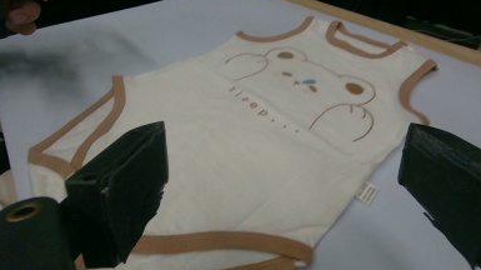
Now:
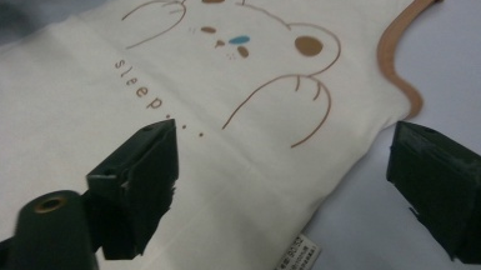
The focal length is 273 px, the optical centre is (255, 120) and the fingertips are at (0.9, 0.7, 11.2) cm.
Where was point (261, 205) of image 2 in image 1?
[341, 167]
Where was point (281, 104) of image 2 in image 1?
[343, 119]
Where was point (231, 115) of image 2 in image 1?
[313, 122]
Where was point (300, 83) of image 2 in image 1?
[352, 108]
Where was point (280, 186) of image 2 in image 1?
[351, 158]
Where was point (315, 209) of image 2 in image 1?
[373, 170]
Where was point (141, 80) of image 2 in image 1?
[251, 99]
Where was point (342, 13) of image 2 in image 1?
[373, 71]
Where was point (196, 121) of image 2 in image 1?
[292, 124]
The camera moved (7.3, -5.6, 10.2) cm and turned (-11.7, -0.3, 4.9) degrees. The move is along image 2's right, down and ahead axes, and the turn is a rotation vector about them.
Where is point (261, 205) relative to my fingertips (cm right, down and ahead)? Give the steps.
Match in image 1: (341, 167)
Lens distortion: small
Corrected for the turn = (341, 167) rotated by (11.7, 0.3, -4.9) degrees = (343, 103)
Parallax in y = 103 - 205 = -102 px
Pixels from centre = 103 - 120 = -17 px
Depth = (focal length · move down - pixels from centre · move ahead) / parallax = (273 · (-5.6) - (-17) · 10.2) / (-102) = (-1528.8 - (-173.4)) / (-102) = -1355.4 / (-102) = 13.3 cm
Right of the camera = (x - centre x) · depth / focal length = (261 - 255) · 13.3 / 273 = 0.3 cm
Down from the camera = (y - centre y) · depth / focal length = (205 - 120) · 13.3 / 273 = 4.1 cm
From the fingertips = (right, down, depth) - fingertips = (0.3, 4.1, 13.3) - (0.9, 0.7, 11.2) = (-0.6, 3.4, 2.1) cm
Would closing now pinch that exact spot? no
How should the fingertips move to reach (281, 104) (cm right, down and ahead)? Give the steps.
Match in image 1: (343, 119)
Lens distortion: small
Corrected for the turn = (343, 119) rotated by (11.7, 0.3, -4.9) degrees = (344, 55)
Parallax in x = 344 - 281 = 63 px
Pixels from centre = 344 - 255 = 89 px
Depth = (focal length · move right - pixels from centre · move ahead) / parallax = (273 · 7.3 - 89 · 10.2) / 63 = (1992.9 - 907.8) / 63 = 1085.1 / 63 = 17.2 cm
Right of the camera = (x - centre x) · depth / focal length = (281 - 255) · 17.2 / 273 = 1.6 cm
Down from the camera = (y - centre y) · depth / focal length = (104 - 120) · 17.2 / 273 = -1.0 cm
From the fingertips = (right, down, depth) - fingertips = (1.6, -1.0, 17.2) - (0.9, 0.7, 11.2) = (0.7, -1.7, 6.0) cm
Would closing now pinch that exact spot? no
